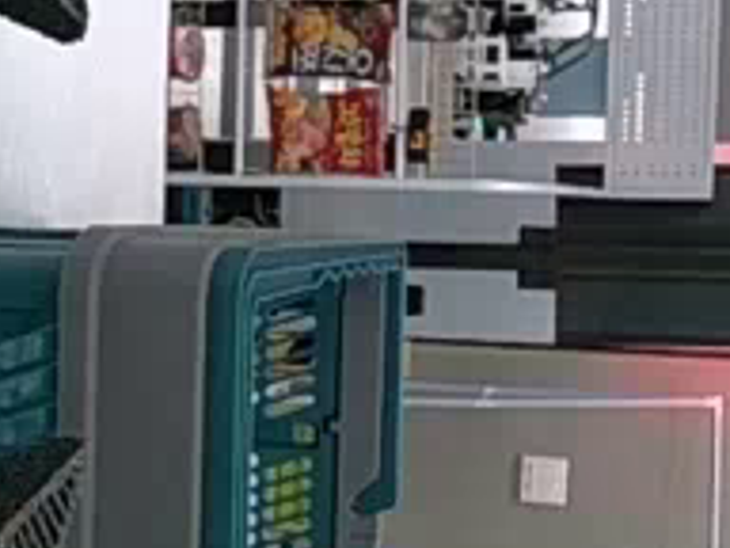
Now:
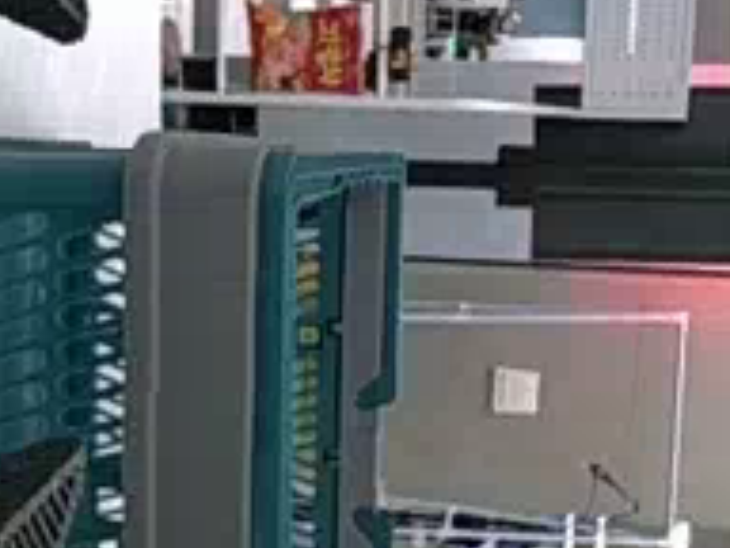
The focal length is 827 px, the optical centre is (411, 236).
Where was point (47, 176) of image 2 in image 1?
out of view
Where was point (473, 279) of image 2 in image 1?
[503, 362]
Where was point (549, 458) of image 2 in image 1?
out of view
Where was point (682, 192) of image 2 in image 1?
[710, 273]
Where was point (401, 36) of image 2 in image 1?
[420, 117]
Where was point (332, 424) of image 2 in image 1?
[328, 529]
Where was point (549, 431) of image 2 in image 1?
[579, 524]
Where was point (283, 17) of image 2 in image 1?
[302, 100]
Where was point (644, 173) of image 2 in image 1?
[670, 254]
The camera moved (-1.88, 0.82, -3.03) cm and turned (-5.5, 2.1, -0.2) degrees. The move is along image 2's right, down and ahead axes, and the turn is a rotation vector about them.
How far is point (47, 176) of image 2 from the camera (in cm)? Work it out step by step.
Same point in image 1: out of view, so can't triangulate
Depth by eye ≈ 28.0 cm
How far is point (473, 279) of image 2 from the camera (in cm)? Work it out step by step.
Same point in image 1: (503, 362)
Lens distortion: small
Without the rotation = (503, 362) rotated by (5.5, -2.1, 0.2) degrees = (471, 282)
Disparity in y = 282 - 279 = 3 px, too small to triangulate
Depth by eye ≈ 232.3 cm
